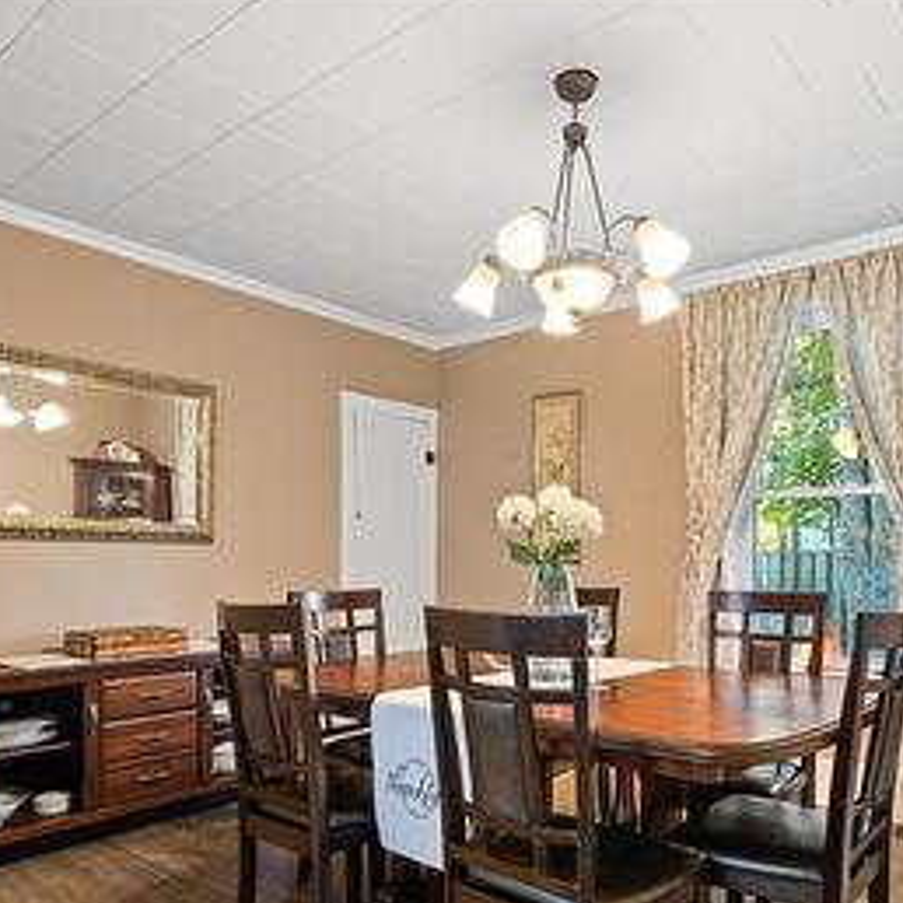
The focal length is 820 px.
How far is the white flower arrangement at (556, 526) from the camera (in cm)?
232.2
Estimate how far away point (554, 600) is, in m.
2.393
